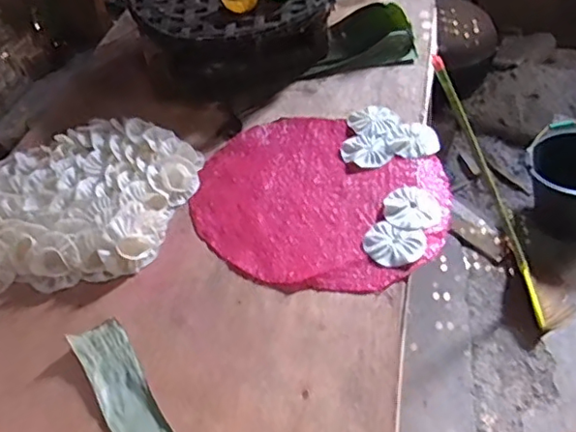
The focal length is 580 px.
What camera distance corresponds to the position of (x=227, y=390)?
625 mm

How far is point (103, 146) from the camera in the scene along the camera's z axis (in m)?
0.890

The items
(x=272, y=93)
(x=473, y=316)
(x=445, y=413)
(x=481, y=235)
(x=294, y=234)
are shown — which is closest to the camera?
(x=294, y=234)

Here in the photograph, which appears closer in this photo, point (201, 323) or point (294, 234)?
point (201, 323)

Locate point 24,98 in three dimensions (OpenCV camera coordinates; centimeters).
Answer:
(-54.8, -24.6, 122.3)

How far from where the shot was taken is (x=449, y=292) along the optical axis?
1.799 metres

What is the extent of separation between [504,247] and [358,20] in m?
1.083

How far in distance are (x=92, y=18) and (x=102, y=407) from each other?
947mm

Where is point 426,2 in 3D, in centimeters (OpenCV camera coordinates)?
(28.5, -44.0, 118.6)

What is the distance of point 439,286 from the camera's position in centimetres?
181.4

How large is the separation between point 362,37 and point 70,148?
0.549 meters

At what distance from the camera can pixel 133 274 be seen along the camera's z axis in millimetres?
754

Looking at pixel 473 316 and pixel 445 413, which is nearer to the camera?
pixel 445 413

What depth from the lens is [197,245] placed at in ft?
2.544

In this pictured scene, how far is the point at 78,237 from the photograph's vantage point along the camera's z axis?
74.9 cm

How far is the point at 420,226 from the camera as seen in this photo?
75.0 centimetres

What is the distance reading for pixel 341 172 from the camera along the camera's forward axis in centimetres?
84.3

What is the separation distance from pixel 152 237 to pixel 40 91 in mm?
632

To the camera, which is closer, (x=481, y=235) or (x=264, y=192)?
(x=264, y=192)

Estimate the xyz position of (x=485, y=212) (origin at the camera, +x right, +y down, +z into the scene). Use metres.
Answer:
(0.690, -0.014, 2.016)

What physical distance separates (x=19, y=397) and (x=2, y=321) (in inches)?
4.65

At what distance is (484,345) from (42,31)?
1403 millimetres

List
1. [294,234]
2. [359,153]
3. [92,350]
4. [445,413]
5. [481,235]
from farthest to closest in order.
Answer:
[481,235]
[445,413]
[359,153]
[294,234]
[92,350]
